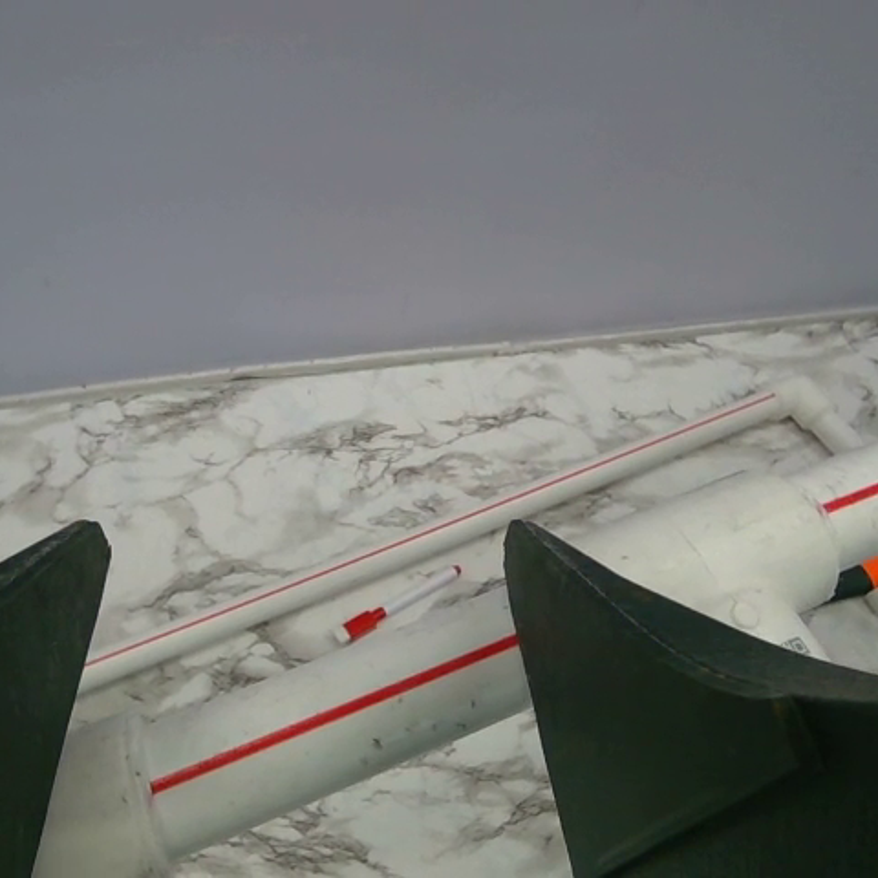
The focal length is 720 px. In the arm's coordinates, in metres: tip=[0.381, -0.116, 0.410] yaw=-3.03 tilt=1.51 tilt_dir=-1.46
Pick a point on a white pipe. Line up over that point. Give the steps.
White pipe: pixel (192, 631)
Going straight down, the gripper lands at: (323, 831)
Error right in the picture ≈ -0.100 m
Error up in the picture ≈ 0.133 m
Picture right, in the arm's axes = (cos(yaw), sin(yaw)) = (cos(-3.03), sin(-3.03)) = (-0.994, -0.111)
Picture up, in the arm's axes = (-sin(yaw), cos(yaw)) = (0.111, -0.994)
Move = error right * picture right + error up * picture up = -0.100 * (-0.994, -0.111) + 0.133 * (0.111, -0.994) = (0.114, -0.121) m
Target = tip + move = (0.381, -0.116) + (0.114, -0.121) = (0.495, -0.237) m
Distance to move = sqrt(0.114^2 + (-0.121)^2) = 0.166 m
Lined up before moving (within 0.02 m)? 0.166 >= 0.02, so no
